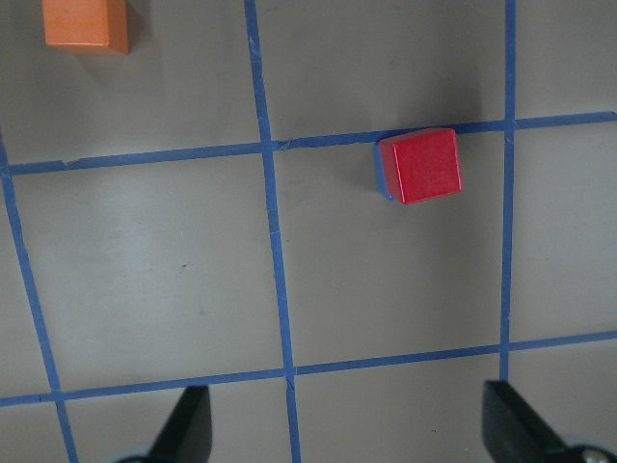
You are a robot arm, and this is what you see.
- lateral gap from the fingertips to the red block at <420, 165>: right: 7.2 cm
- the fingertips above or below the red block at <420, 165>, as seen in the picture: below
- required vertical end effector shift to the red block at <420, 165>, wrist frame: up: 8.7 cm
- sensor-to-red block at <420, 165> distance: 34.4 cm
